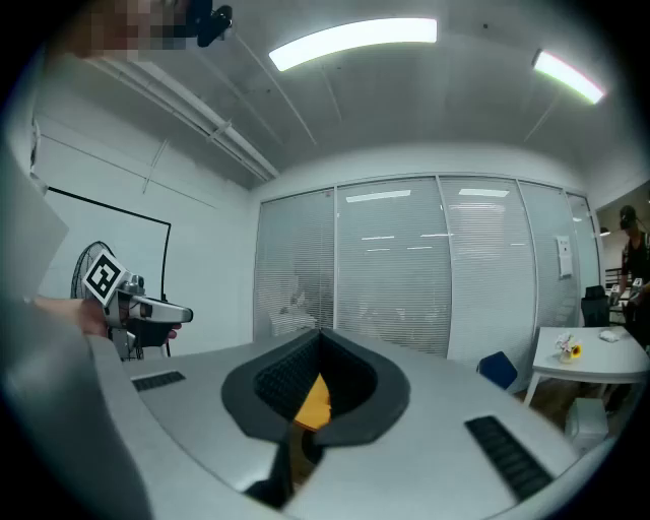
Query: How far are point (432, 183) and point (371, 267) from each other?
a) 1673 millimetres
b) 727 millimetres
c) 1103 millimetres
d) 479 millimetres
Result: c)
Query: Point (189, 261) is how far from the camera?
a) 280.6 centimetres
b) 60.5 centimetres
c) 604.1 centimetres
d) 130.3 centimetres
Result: d)
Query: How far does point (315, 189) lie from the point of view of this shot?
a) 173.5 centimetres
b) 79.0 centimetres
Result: a)
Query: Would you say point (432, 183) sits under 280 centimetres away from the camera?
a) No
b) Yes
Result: b)
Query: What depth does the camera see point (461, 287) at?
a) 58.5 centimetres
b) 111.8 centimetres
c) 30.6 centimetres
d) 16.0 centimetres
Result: b)
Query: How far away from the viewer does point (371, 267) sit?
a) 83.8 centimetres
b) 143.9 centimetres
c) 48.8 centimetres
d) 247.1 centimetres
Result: b)
